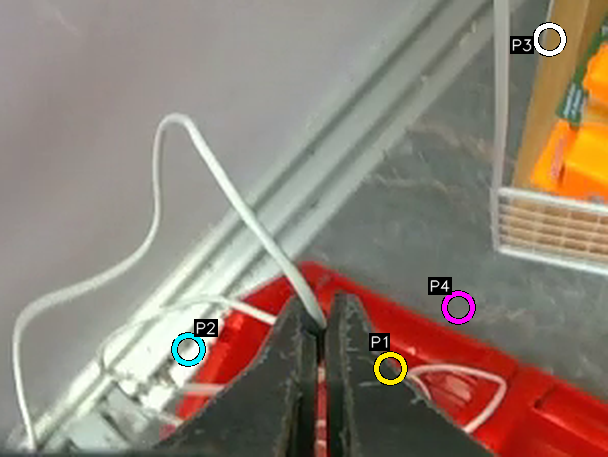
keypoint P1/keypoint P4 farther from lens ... Keypoint P4.
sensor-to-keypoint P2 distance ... 46 cm.
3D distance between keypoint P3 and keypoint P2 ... 27 cm.
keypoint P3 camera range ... 45 cm.
